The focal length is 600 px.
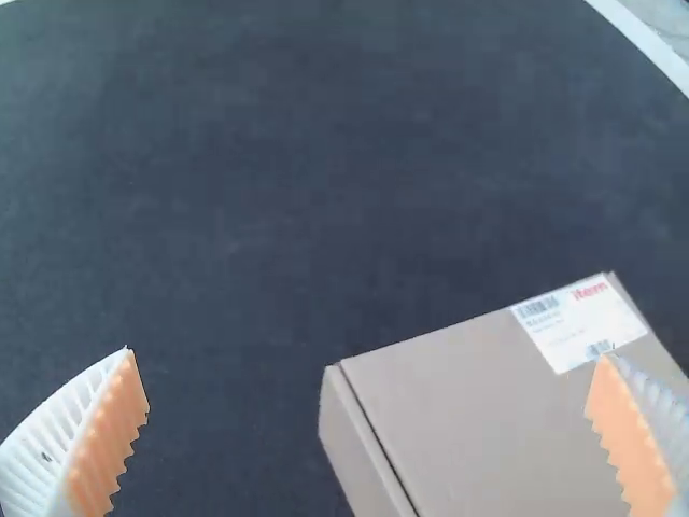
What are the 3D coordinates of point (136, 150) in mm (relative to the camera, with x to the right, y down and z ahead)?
(-194, -98, 447)

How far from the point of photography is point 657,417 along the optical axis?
0.10m

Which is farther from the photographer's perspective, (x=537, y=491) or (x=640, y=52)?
(x=640, y=52)

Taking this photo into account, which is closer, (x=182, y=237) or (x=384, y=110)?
(x=182, y=237)

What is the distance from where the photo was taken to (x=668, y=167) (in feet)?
1.82

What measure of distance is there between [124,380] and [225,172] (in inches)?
13.84

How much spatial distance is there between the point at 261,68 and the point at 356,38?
0.12m

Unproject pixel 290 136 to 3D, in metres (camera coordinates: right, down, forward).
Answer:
(-0.068, -0.111, 0.481)

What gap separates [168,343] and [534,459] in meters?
0.23

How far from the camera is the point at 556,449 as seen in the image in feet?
0.80

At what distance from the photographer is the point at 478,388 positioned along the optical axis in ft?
0.85

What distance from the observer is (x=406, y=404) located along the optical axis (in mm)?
249

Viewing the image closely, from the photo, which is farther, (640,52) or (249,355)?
(640,52)

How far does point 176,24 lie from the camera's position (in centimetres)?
57.5

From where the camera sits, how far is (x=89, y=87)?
49.1 cm

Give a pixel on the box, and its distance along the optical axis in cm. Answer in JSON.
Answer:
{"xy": [506, 400], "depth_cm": 25.6}

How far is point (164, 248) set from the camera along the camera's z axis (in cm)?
39.4

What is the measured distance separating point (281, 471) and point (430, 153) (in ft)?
0.97
